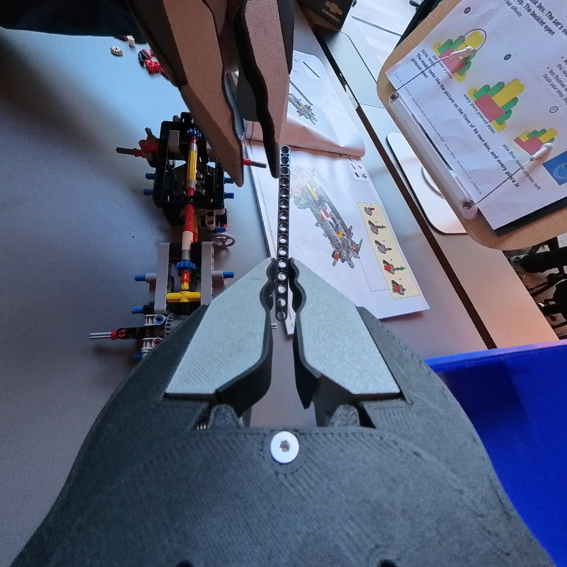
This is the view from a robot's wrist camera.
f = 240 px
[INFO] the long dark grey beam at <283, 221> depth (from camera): 15.1 centimetres
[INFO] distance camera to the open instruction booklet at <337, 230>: 30.5 centimetres
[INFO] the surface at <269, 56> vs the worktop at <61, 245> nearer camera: The surface at <269, 56>
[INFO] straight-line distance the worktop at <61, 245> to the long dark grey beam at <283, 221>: 18.9 centimetres
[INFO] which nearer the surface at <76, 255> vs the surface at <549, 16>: The surface at <76, 255>
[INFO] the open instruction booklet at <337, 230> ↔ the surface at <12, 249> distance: 30.7 centimetres
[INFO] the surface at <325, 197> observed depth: 31.8 centimetres
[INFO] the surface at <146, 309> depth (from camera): 16.9 centimetres
